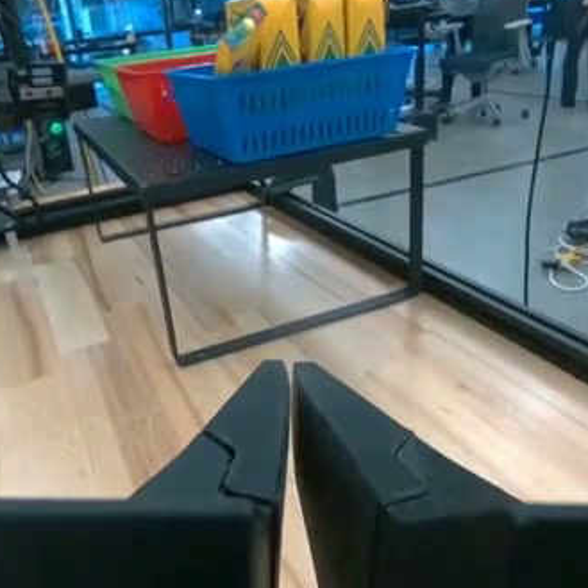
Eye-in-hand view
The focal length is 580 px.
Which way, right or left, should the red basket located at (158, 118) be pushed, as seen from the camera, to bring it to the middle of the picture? right
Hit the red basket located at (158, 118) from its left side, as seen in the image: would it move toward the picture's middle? yes
